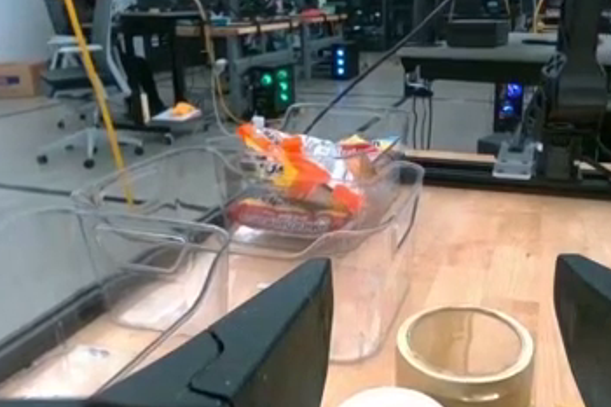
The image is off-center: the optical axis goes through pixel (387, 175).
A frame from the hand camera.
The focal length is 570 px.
Could you estimate how far the tan-lidded jar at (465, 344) is from the gripper's fingertips in each direction? Please give signed x, y, z in centimetres, where the axes are x right, y down, z forward. (2.5, 5.6, 14.2)
